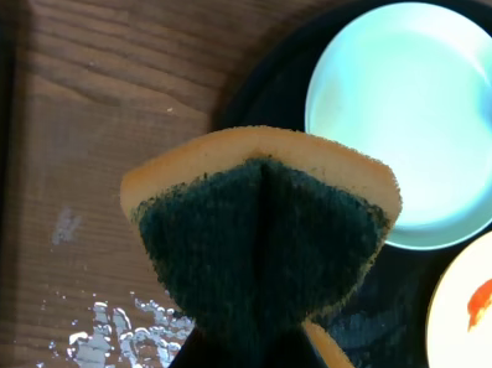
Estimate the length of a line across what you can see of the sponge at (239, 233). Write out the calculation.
Real size ≈ 3.9 cm
Edges: (170, 293), (341, 146)
Size in the image = √((341 − 170)² + (293 − 146)²) = 225 px
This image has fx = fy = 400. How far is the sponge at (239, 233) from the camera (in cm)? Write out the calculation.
Distance from the camera = focal length × real size / size in the image = 400 × 3.9 / 225 = 6.9 cm
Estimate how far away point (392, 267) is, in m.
0.31
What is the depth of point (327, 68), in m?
0.30
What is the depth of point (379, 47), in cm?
31.1
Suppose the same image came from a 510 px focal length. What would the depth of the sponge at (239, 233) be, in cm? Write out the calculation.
Distance from the camera = focal length × real size / size in the image = 510 × 3.9 / 225 = 8.8 cm
